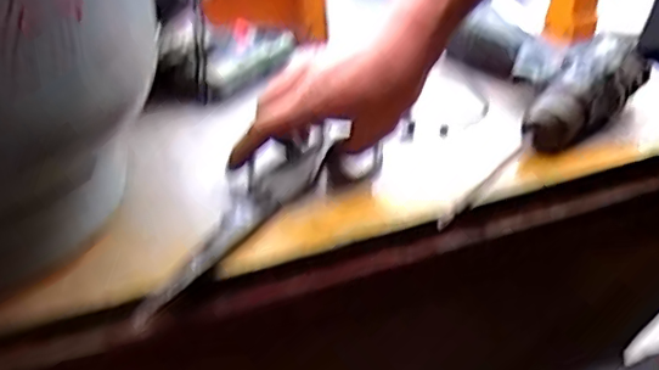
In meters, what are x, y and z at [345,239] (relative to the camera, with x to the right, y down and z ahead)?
(0.011, 0.035, 0.438)

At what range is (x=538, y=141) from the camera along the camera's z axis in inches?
19.71

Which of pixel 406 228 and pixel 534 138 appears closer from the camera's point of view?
pixel 406 228

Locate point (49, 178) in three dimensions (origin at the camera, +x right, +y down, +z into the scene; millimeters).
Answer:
(-147, -4, 355)

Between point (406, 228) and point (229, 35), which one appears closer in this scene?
point (406, 228)

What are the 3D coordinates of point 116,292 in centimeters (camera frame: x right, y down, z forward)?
(-12.2, 6.1, 38.7)

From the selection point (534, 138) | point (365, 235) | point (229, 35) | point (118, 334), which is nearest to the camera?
point (118, 334)

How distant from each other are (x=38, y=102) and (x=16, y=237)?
0.092 metres

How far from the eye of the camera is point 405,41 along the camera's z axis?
445 millimetres

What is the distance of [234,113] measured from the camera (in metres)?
0.592

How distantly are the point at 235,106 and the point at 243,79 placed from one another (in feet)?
0.091

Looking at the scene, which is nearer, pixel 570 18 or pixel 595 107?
pixel 595 107

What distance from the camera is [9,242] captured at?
367 millimetres

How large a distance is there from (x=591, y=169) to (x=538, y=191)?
4.3 cm

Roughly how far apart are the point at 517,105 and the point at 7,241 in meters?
0.409

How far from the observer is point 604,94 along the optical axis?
0.517 m

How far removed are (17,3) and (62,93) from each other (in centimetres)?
4.8

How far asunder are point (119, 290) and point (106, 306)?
1.2 centimetres

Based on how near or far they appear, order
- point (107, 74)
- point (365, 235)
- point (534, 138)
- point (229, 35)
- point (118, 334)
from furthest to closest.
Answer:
point (229, 35) → point (534, 138) → point (365, 235) → point (118, 334) → point (107, 74)

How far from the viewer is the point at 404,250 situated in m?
0.451

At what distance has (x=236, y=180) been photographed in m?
0.483

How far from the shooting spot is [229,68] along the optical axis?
609 mm

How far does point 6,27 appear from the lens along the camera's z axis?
28.7 centimetres
